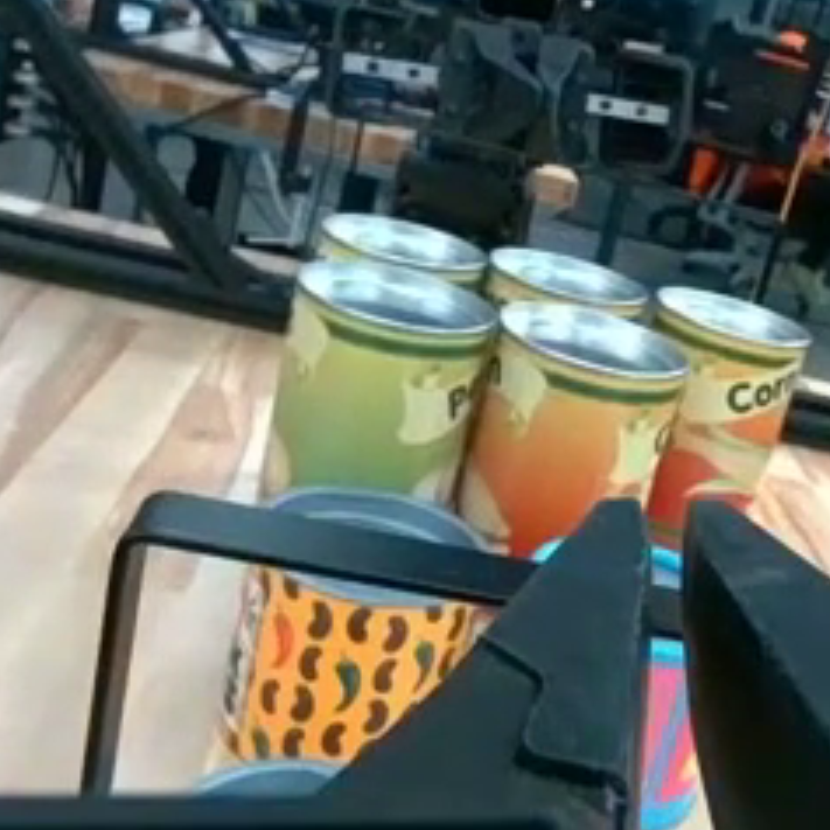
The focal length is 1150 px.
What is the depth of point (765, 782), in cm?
7.5
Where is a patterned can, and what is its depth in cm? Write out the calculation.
Pixel: (590, 376)
Endpoints: (481, 414), (661, 458)
Apparent size = √((661 - 481)² + (458 - 414)²) = 185 px
Physical size ≈ 6.3 cm
Distance = focal length · physical size / apparent size = 1150 · 6.3 / 185 = 39.2 cm
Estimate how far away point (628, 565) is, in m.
0.090
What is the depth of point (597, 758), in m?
0.062
